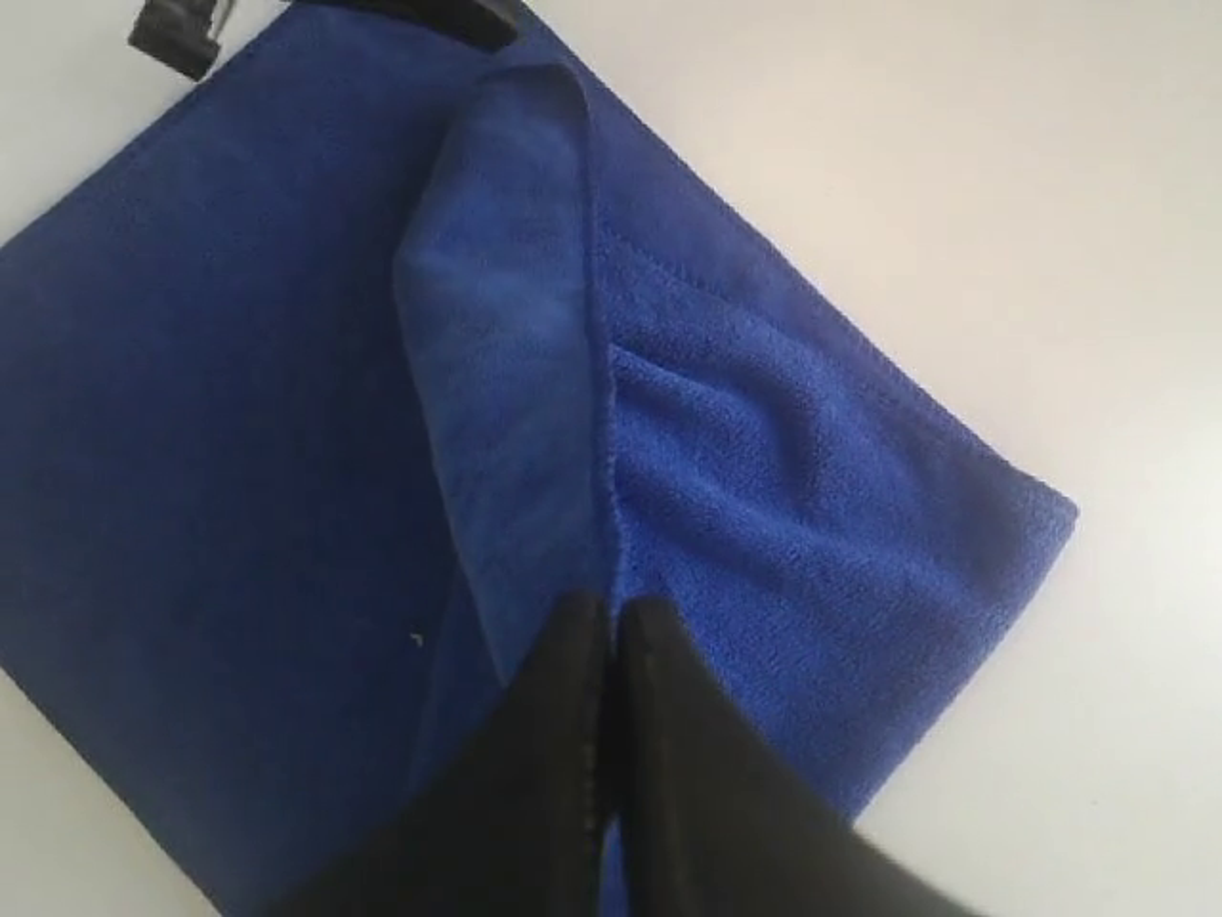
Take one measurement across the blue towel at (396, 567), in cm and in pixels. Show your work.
True size ≈ 28.2 cm
Edge pixels: (155, 835), (725, 204)
Size in pixels = √((725 - 155)² + (835 - 204)²) = 850 px
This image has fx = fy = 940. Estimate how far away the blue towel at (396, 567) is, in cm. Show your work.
Depth = focal length · true size / size in pixels = 940 · 28.2 / 850 = 31.2 cm
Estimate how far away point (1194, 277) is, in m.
0.357
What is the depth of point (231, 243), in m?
0.340
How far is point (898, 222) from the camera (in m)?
0.357
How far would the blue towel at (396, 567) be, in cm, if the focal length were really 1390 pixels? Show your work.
Depth = focal length · true size / size in pixels = 1390 · 28.2 / 850 = 46.1 cm
